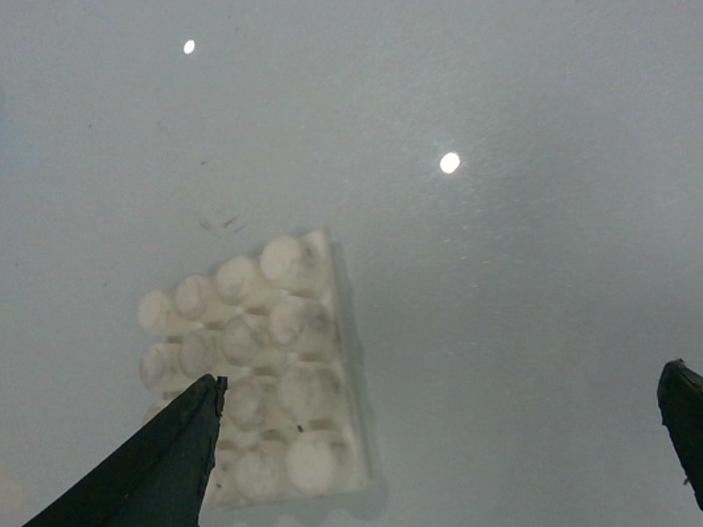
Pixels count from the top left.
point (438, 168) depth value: 9.9 inches.
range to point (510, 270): 8.9 inches.
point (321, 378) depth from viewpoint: 9.5 inches.
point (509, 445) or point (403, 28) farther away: Point (403, 28).
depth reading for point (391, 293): 10.1 inches.
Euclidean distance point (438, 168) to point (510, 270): 2.4 inches.
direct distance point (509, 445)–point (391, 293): 3.4 inches.
